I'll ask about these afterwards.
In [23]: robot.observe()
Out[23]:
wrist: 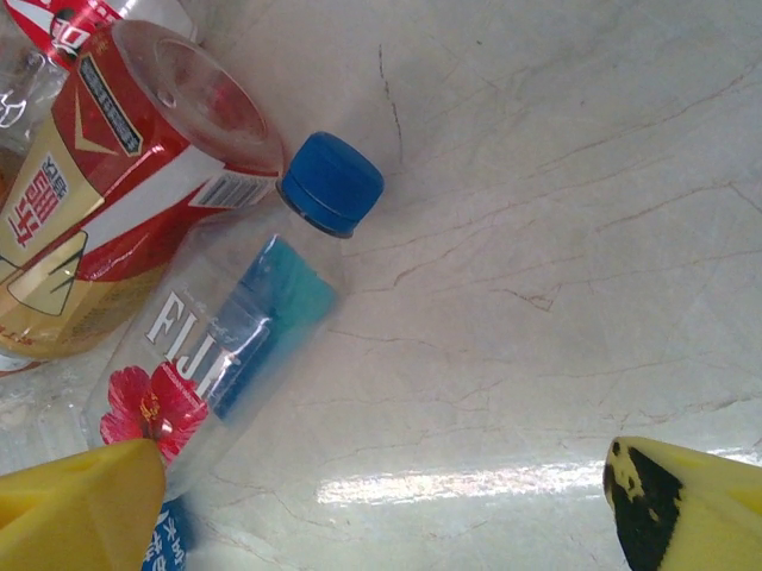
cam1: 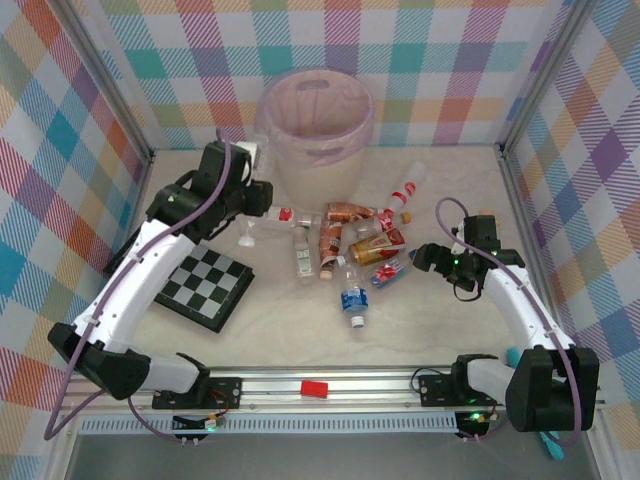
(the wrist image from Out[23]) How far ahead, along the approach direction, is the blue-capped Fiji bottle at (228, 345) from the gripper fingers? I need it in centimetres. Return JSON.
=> {"result_cm": 6.0}
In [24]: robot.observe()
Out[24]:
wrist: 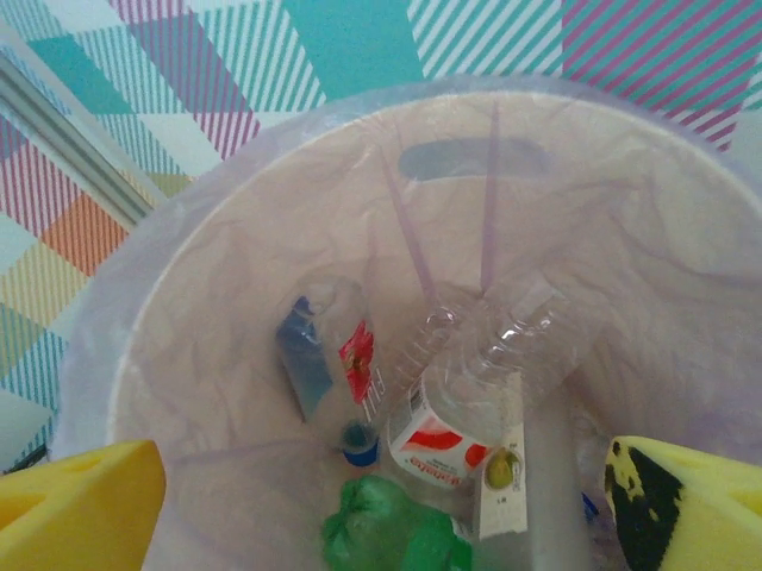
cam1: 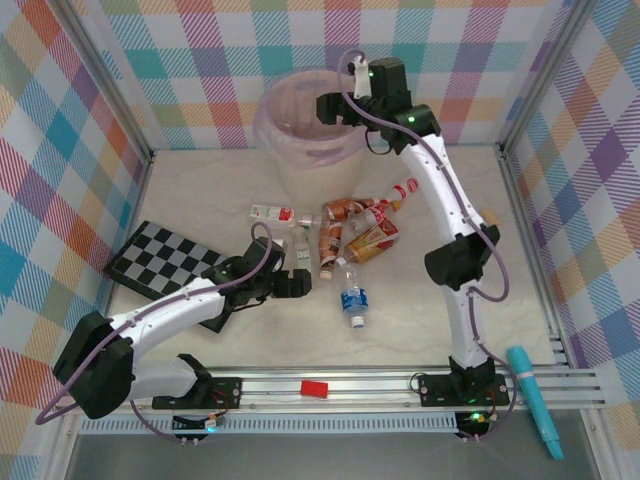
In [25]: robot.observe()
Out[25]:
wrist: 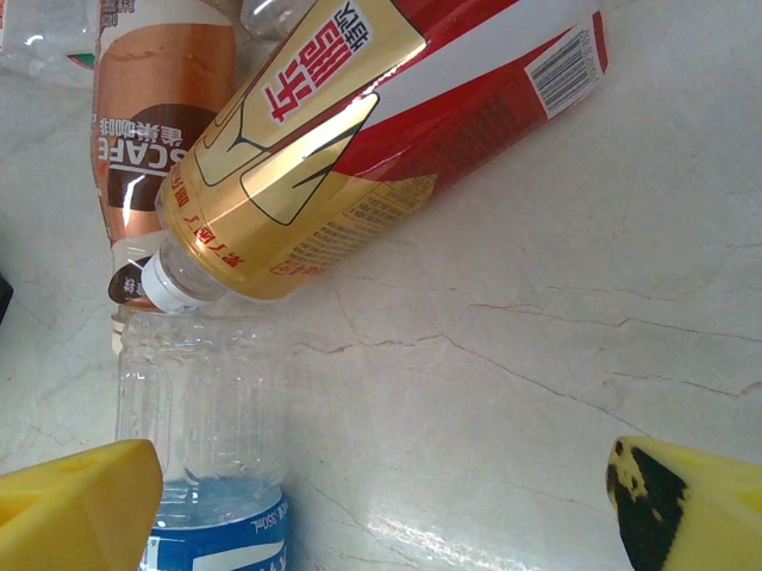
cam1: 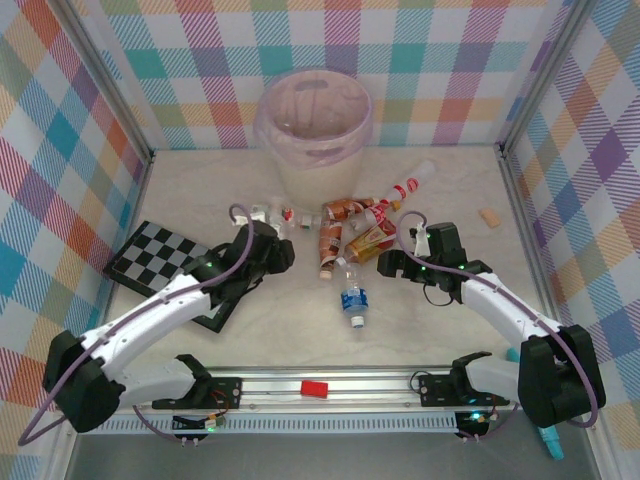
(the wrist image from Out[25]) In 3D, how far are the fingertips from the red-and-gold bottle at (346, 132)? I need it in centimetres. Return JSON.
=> {"result_cm": 8.5}
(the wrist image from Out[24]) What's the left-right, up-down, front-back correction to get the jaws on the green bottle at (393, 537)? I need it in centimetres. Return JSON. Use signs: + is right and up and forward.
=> {"right_cm": 0.9, "up_cm": -19.5, "forward_cm": 12.3}
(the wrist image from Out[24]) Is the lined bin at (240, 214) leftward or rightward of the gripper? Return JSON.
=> {"result": "left"}
